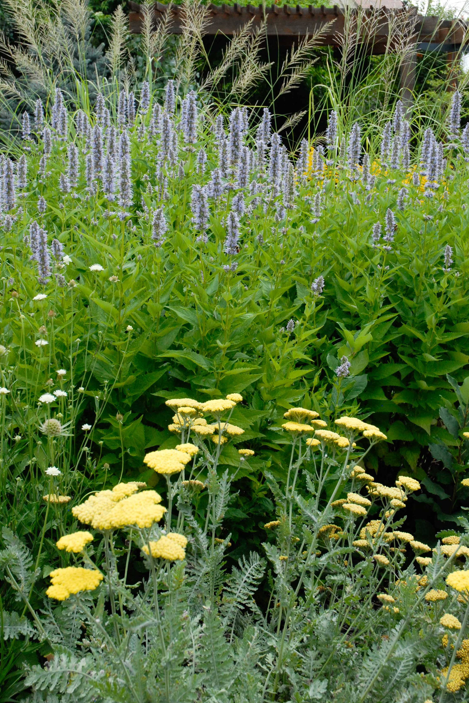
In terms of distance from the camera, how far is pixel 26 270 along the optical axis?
10.0 ft

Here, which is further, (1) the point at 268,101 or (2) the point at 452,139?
(1) the point at 268,101

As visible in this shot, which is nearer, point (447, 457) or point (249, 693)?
point (249, 693)

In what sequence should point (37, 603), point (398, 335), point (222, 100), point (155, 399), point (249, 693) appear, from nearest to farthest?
point (249, 693) < point (37, 603) < point (155, 399) < point (398, 335) < point (222, 100)

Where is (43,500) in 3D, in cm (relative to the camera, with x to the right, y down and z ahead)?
(-70, 55, 236)

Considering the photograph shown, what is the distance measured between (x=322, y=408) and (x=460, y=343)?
1040 mm

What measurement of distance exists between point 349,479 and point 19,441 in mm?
1407

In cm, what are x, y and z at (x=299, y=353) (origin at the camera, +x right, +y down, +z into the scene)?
(28, 1, 281)

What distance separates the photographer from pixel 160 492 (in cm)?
260

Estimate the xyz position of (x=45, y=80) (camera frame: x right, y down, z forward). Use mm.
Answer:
(-1921, -2760, 6555)

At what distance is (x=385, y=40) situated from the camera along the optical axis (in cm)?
1323

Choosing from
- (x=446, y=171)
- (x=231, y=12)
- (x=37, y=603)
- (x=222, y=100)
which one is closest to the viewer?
(x=37, y=603)

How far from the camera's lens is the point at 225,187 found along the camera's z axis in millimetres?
3493

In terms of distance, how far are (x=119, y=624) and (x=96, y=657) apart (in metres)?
0.27

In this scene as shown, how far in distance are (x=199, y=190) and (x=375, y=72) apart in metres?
6.42

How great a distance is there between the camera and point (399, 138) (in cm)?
445

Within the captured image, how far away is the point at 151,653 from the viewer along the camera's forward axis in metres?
1.58

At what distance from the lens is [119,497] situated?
5.00ft

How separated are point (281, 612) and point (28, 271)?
1.94 meters

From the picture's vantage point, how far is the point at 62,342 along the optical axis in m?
2.84

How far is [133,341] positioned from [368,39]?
421 centimetres

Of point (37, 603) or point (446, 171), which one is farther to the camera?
point (446, 171)

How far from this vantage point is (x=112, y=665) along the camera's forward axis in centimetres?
159
